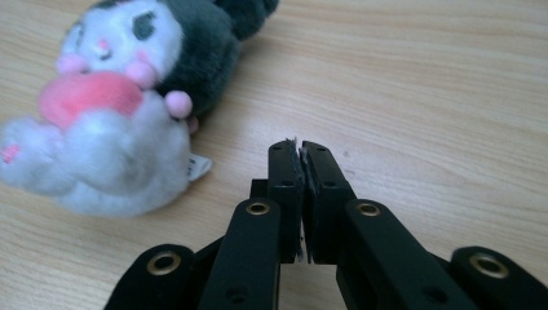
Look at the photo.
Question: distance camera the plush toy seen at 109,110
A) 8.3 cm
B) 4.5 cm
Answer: A

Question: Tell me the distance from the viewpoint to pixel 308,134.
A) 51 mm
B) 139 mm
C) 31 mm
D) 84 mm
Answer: B

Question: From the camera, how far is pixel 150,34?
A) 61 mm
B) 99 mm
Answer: B

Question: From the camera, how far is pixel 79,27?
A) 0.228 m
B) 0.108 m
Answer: B

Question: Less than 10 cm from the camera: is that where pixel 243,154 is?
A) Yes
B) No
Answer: B

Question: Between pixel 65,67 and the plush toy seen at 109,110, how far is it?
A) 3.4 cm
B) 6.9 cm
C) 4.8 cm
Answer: A

